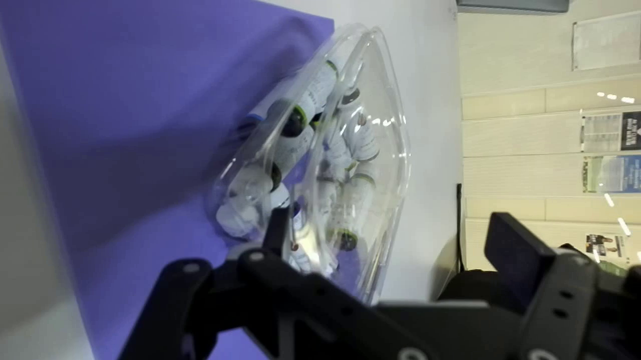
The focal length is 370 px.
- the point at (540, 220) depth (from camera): 4.12 m
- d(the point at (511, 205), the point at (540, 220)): 0.33 m
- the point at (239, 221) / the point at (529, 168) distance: 4.51 m
